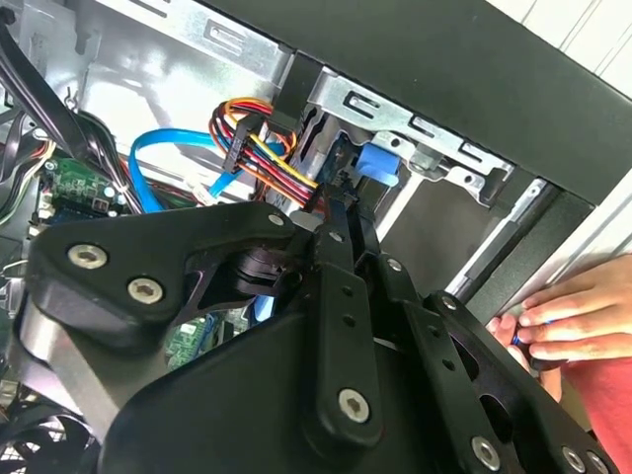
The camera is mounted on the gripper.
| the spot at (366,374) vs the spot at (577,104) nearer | the spot at (366,374) |
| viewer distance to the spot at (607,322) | 35.8 centimeters |
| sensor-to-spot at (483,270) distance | 17.0 centimeters |
